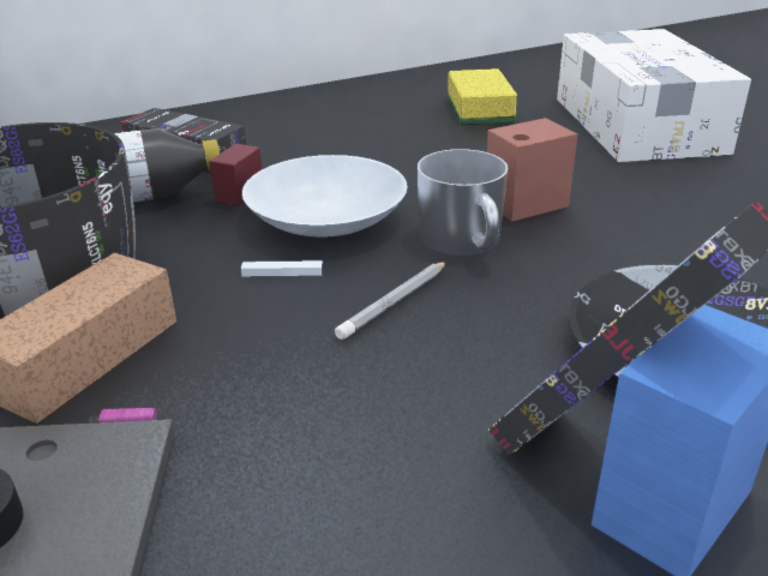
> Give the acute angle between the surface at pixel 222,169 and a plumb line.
1°
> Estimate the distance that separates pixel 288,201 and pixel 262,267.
12.1 cm
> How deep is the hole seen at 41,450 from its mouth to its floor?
0.4 cm
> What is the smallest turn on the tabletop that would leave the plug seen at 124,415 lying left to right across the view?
2°
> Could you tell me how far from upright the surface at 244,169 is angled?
0°
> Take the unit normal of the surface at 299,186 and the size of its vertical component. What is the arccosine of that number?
36°
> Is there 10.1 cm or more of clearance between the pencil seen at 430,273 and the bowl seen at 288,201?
No
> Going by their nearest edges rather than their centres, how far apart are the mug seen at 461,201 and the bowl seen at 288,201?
1.4 cm
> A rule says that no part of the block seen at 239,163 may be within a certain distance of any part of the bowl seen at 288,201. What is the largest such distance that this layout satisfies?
1.4 cm
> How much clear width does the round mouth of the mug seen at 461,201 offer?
7.0 cm
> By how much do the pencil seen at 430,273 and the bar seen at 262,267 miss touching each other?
6.4 cm
